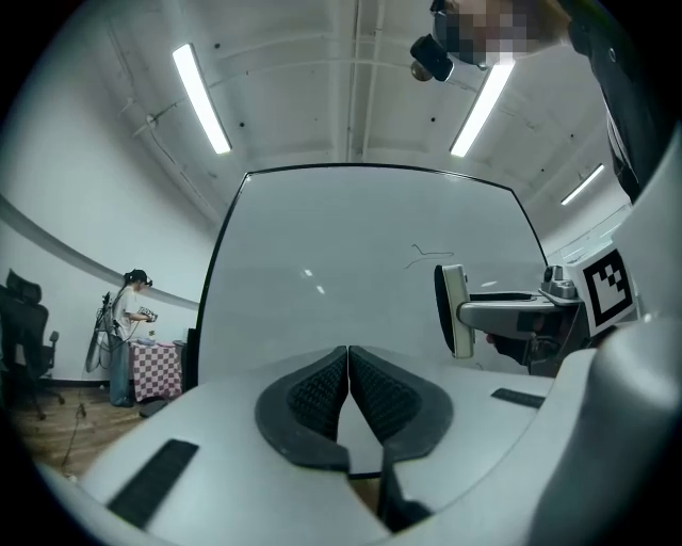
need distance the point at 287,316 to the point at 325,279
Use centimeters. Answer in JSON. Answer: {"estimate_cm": 13}
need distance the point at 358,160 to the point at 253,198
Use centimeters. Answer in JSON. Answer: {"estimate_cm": 231}
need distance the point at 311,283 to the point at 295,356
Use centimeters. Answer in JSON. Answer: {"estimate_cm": 18}
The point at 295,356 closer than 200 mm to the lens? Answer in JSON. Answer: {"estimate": false}
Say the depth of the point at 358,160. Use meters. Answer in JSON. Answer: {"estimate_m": 2.20}
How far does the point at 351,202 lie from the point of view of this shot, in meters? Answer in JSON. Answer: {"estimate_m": 0.49}
